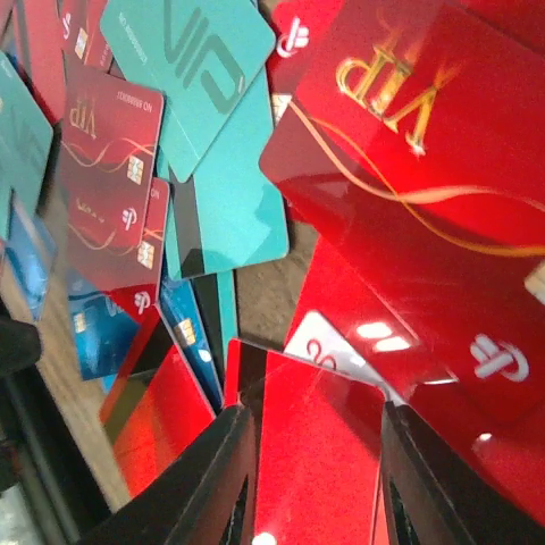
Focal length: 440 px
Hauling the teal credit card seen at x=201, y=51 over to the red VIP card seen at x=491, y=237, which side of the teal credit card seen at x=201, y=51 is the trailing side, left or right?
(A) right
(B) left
B
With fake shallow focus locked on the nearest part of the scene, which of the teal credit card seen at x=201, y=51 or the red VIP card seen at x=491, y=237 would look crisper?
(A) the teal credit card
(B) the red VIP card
B
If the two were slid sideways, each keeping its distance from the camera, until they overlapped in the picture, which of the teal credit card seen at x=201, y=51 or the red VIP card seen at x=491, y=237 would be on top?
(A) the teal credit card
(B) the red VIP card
B
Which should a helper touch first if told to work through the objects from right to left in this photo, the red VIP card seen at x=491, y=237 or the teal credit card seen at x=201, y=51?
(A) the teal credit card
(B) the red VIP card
B
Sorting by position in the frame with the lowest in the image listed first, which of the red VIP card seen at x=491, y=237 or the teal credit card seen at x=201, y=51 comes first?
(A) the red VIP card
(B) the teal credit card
A
